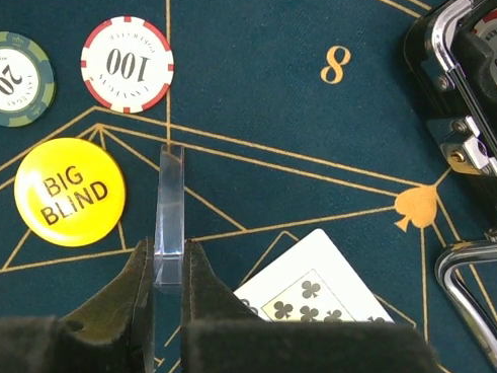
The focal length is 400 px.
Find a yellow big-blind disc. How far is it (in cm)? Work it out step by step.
Position in the image: (69, 182)
Edge pixels: (14, 192), (125, 192)
Size in pixels = 125 − 14 = 111 px
Physical size ≈ 5.0 cm
Distance = focal length × physical size ÷ size in pixels = 400 × 5.0 ÷ 111 = 18.0 cm
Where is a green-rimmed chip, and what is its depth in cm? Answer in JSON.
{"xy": [8, 78], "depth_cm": 17.3}
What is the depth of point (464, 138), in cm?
15.2
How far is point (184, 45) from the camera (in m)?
0.173
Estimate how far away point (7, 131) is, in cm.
17.8
